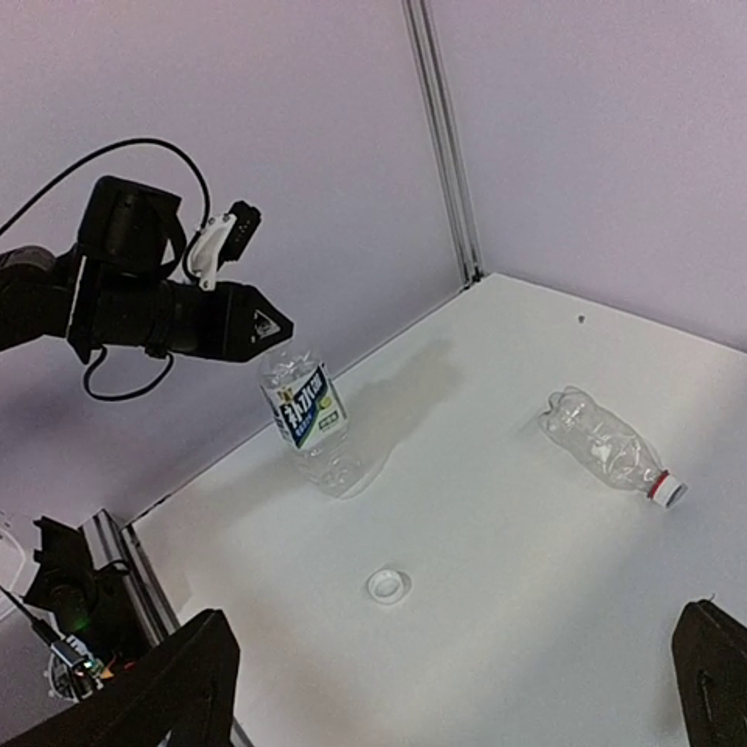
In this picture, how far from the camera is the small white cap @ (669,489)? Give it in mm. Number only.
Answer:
461
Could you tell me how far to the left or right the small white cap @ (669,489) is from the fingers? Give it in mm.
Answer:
207 right
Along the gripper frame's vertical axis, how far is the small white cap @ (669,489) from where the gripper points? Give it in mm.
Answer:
206 down
